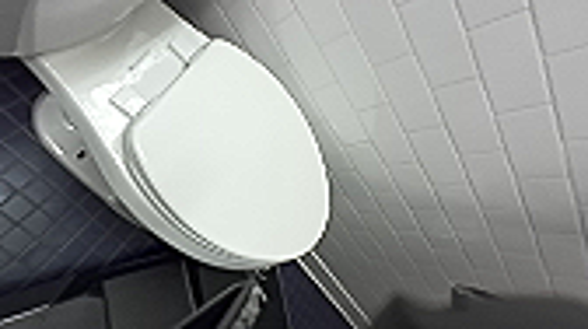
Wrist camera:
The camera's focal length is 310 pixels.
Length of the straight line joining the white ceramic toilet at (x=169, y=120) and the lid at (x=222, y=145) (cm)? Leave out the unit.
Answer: 9.6
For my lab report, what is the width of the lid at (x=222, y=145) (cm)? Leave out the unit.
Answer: 41.6
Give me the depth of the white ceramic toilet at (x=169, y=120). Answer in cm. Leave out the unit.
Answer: 48.2
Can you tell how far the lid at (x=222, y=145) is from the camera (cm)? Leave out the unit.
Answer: 54.1
